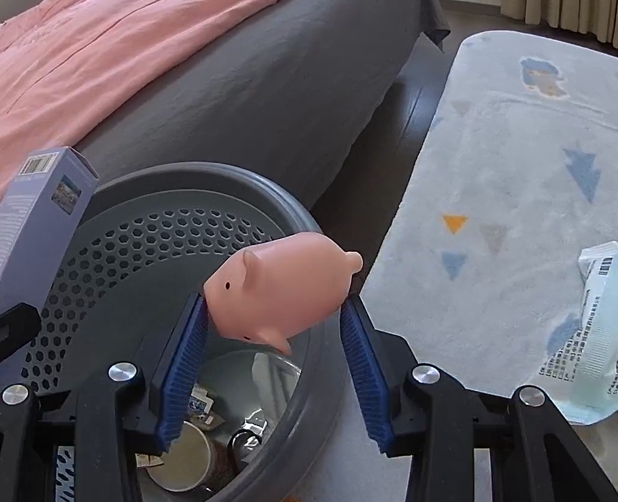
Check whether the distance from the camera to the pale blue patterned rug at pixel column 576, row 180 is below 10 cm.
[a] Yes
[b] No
[b]

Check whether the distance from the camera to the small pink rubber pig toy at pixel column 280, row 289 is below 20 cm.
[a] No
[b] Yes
[b]

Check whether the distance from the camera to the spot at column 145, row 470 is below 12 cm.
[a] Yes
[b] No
[b]

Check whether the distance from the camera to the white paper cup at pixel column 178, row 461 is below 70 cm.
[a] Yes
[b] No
[a]

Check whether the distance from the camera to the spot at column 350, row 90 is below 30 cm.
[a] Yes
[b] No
[b]

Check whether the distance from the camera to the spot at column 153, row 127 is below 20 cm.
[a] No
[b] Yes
[a]

